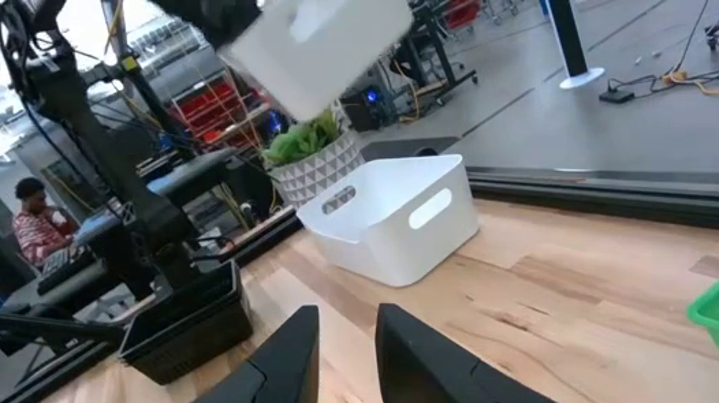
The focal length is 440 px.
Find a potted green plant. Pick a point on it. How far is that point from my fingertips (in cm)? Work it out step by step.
Where the fingertips would meet: at (350, 323), depth ≈ 10.9 cm
Potted green plant: at (312, 156), depth ≈ 68.1 cm
Forward = object depth - fingertip depth = 68.1 - 10.9 = 57.2 cm
Right of the fingertips ≈ -0.2 cm
Down from the fingertips ≈ -15.9 cm
Straight-line distance = √(forward² + right² + down²) = √(57.2² + (-0.2)² + (-15.9)²) = 59.4 cm
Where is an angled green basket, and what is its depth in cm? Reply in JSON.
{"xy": [714, 312], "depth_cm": 21.1}
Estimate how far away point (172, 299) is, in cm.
62.0
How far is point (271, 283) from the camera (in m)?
0.655
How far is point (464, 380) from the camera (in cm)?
6.8
